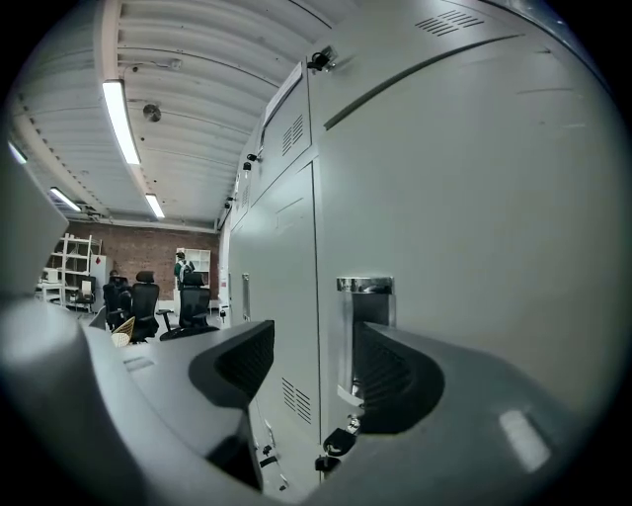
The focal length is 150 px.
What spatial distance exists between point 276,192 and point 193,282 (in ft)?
7.340

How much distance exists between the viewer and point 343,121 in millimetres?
139

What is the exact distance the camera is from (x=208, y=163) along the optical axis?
1.866 meters

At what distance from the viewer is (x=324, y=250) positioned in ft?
0.495

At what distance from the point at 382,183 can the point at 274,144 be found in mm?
307

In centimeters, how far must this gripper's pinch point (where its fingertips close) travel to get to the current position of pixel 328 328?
4.6

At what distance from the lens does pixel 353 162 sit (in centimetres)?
12.7

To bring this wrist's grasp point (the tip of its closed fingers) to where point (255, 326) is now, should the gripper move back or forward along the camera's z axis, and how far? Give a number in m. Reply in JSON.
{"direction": "back", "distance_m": 0.023}

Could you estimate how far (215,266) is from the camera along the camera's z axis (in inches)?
151.93

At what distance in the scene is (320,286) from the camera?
0.496 feet

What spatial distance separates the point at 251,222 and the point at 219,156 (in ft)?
7.528

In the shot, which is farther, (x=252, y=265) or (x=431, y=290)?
(x=252, y=265)

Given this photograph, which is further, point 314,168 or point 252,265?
point 252,265

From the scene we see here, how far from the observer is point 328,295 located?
0.464ft

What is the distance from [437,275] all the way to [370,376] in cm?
7.1

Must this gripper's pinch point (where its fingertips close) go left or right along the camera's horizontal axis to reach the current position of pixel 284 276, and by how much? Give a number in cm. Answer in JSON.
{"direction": "left", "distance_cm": 3.3}

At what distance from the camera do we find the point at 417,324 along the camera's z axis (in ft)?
0.254

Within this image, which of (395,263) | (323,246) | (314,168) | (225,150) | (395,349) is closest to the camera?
(395,349)

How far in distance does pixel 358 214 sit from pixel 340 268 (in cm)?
4.9

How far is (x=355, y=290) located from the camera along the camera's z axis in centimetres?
12.6

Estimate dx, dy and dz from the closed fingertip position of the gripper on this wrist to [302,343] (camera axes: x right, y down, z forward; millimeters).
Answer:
(-6, 63, 60)

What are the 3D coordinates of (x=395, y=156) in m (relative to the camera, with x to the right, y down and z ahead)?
(0.063, -0.071, 0.095)

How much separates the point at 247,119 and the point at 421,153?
2034mm

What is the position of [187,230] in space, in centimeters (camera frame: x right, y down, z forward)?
(-351.8, -52.7, 343.8)

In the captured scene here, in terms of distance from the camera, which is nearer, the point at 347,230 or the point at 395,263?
the point at 395,263

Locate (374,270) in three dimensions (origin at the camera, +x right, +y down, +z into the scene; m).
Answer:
(0.046, 0.015, 0.106)

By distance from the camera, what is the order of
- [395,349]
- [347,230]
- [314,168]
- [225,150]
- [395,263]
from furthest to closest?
[225,150] > [314,168] > [347,230] > [395,263] > [395,349]
